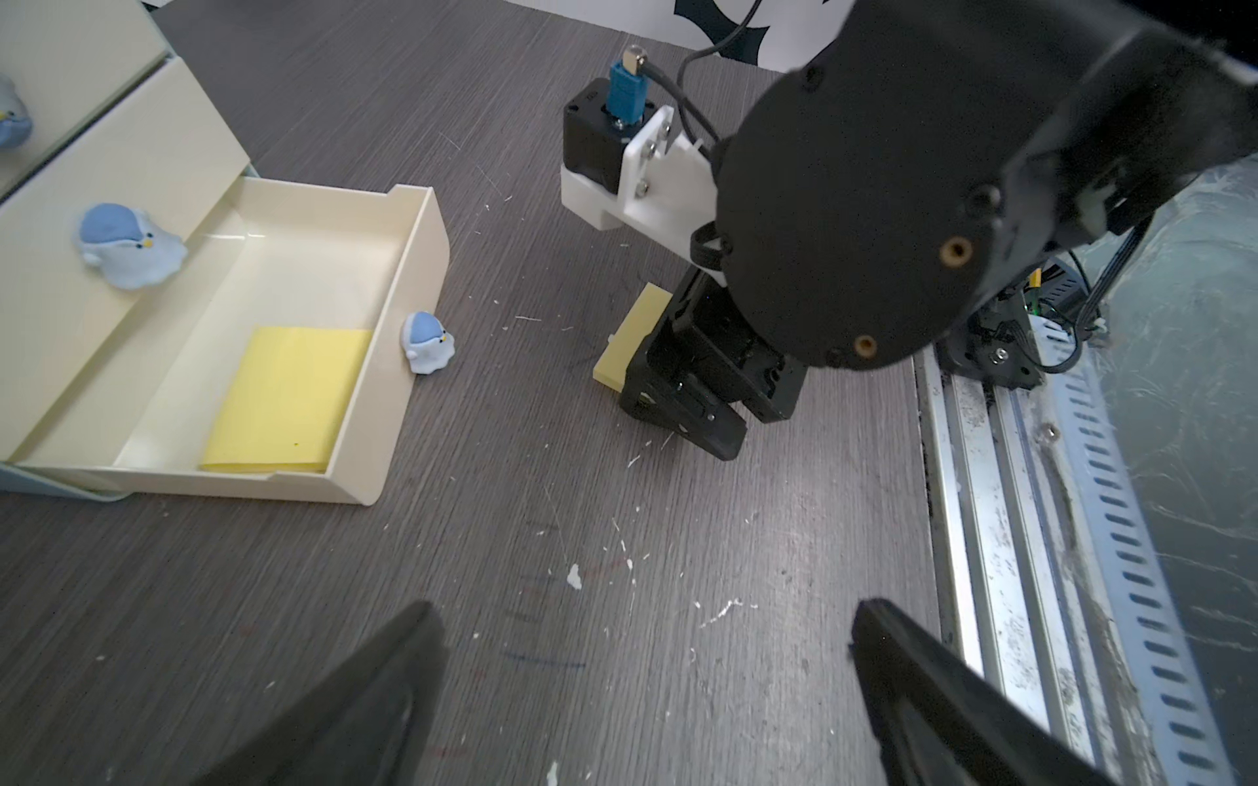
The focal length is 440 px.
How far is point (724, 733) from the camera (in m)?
0.20
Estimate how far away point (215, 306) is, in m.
0.27
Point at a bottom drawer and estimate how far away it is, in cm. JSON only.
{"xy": [299, 255], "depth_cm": 29.4}
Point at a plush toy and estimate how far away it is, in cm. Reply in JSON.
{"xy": [426, 339], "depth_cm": 24.1}
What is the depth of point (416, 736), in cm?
9.1
